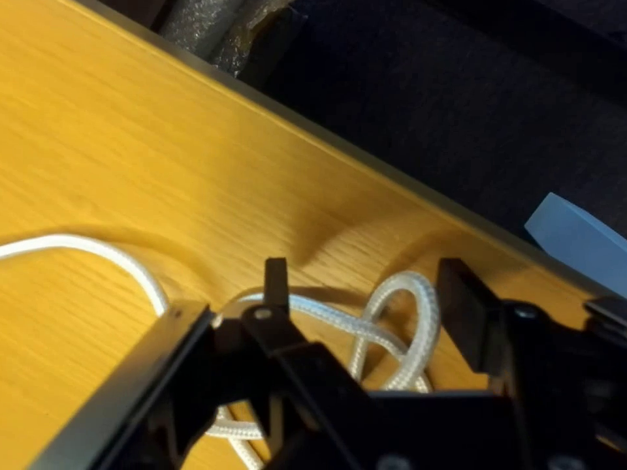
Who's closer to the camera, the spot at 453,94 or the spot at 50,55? spot at 50,55
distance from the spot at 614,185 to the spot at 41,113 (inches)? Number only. 36.0
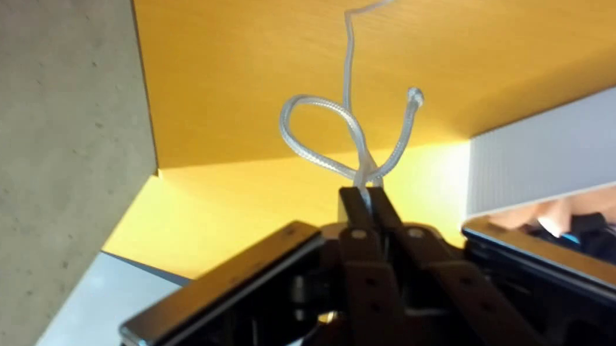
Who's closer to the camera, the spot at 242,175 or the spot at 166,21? spot at 166,21
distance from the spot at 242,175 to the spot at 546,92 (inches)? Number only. 20.6
